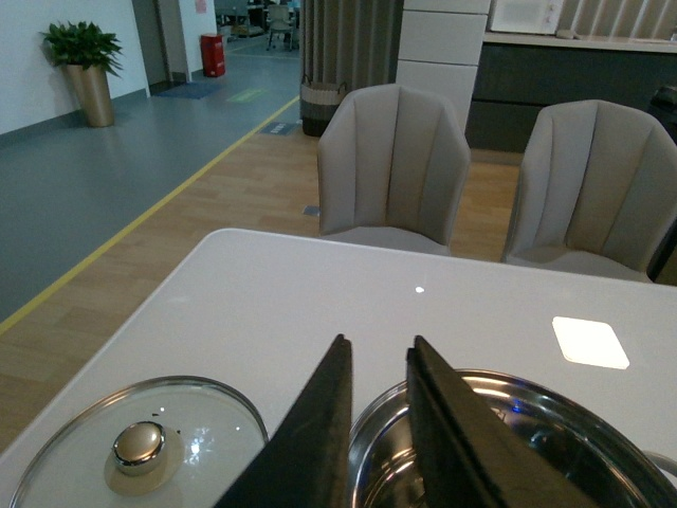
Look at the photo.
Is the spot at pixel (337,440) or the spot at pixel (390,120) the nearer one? spot at pixel (337,440)
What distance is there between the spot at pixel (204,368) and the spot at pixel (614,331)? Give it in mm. 596
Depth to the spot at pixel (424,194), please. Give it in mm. 1376
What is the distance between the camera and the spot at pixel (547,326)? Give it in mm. 635
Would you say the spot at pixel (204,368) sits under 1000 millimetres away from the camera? Yes
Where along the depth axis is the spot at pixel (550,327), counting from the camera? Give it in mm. 635
